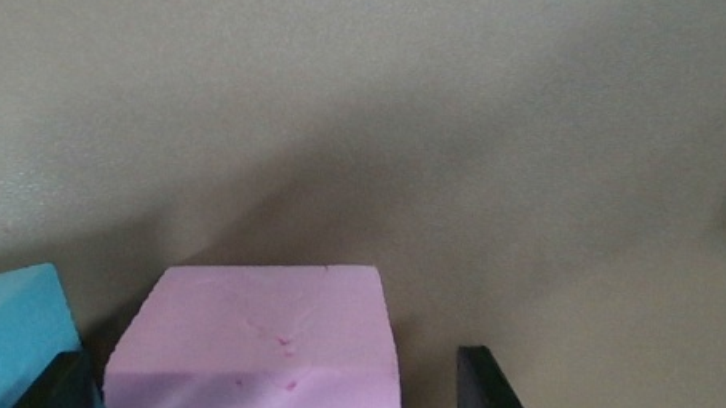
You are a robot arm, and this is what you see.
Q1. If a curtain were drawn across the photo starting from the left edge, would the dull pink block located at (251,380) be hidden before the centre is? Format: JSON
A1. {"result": "yes"}

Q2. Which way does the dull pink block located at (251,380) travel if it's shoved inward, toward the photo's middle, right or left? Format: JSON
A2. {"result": "right"}

